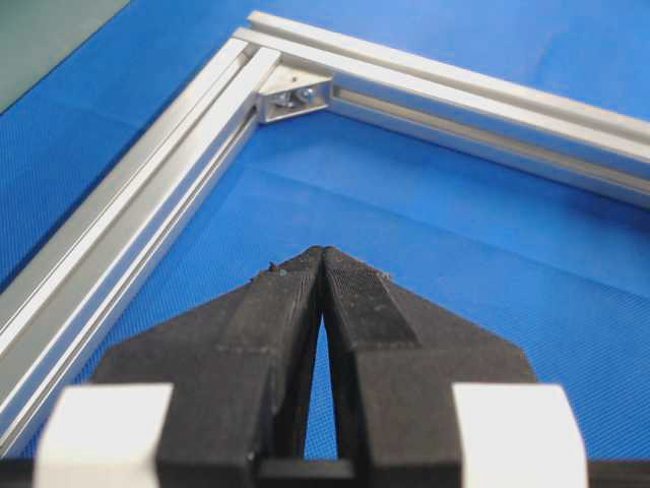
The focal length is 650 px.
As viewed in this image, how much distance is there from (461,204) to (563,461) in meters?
0.25

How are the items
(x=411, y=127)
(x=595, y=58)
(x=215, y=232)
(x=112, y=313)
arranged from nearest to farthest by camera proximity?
1. (x=112, y=313)
2. (x=215, y=232)
3. (x=411, y=127)
4. (x=595, y=58)

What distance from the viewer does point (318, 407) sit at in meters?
0.23

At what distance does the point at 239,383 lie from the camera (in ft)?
0.23

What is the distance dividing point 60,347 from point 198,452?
0.565 feet

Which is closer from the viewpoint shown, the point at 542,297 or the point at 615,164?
the point at 542,297

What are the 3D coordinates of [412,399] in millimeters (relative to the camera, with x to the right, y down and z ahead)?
(10, 17, 67)

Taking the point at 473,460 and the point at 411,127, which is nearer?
the point at 473,460

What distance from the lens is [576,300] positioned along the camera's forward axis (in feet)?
0.88

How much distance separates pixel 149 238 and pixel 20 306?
5.6 cm

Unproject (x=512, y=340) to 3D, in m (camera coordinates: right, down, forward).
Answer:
(0.078, 0.039, 0.253)

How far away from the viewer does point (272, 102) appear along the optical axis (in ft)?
1.07

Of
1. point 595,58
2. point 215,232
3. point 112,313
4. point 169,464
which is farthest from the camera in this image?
point 595,58

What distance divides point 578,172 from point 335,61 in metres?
0.13

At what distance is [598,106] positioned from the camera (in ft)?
1.17

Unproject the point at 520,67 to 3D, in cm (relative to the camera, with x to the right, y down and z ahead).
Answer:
(12.1, -10.1, 37.7)

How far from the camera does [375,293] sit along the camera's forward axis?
0.10 meters

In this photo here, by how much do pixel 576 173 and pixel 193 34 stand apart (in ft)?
0.75

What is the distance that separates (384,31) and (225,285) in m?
0.21

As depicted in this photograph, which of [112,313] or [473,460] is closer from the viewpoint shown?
[473,460]

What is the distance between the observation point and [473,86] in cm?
32.1

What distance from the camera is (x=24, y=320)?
21.4cm

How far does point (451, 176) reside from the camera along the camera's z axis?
1.028 ft
